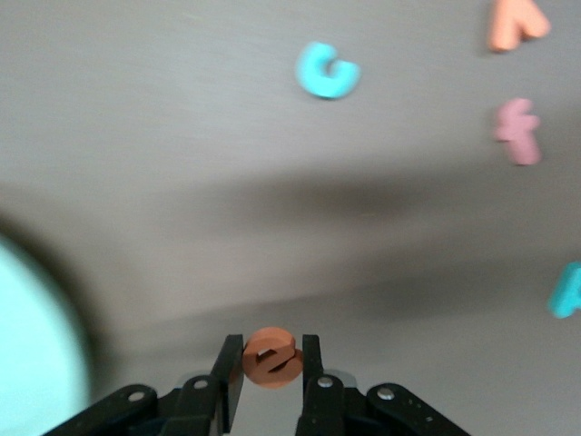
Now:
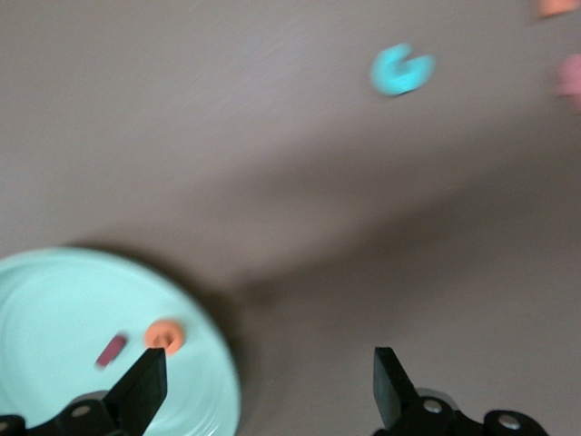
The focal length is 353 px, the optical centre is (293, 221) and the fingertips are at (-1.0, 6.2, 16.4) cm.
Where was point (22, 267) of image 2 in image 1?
out of view
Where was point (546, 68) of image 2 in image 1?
[487, 106]
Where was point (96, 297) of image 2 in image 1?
out of view
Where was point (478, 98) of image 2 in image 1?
[409, 122]
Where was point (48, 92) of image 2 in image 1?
out of view
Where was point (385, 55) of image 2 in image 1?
[313, 50]
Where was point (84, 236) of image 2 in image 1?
out of view
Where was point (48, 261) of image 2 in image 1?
out of view
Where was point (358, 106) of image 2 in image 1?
[278, 101]
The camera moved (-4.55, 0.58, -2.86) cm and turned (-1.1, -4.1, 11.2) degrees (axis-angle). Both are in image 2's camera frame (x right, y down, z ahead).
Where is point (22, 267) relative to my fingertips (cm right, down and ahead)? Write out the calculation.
Same point in image 1: out of view, so can't triangulate
Depth ≈ 21.2 cm
Right of the camera ≈ -16.5 cm
Down from the camera ≈ 2.8 cm
Offset = (right, down, depth) - fingertips = (-16.5, 2.8, 21.2) - (-1.0, 6.2, 16.4) = (-15.5, -3.4, 4.8) cm
Between the fingers? no
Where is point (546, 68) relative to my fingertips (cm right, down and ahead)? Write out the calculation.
Same point in image 1: (487, 106)
Lens distortion: small
With the camera's turn undone = (487, 106) rotated by (1.1, 4.1, -11.2) degrees = (494, 54)
Disparity in x = 494 - 546 = -52 px
Pixels from centre = 494 - 293 = 201 px
Depth = (focal length * move right - pixels from centre * move ahead) / disparity = (353 * (-4.55) - 201 * (-2.86)) / (-52) = (-1606.15 - (-574.86)) / (-52) = -1031.29 / (-52) = 19.8 cm
Right of the camera ≈ 14.4 cm
Down from the camera ≈ -8.7 cm
Offset = (right, down, depth) - fingertips = (14.4, -8.7, 19.8) - (-1.0, 6.2, 16.4) = (15.4, -14.9, 3.4) cm
Between the fingers? no
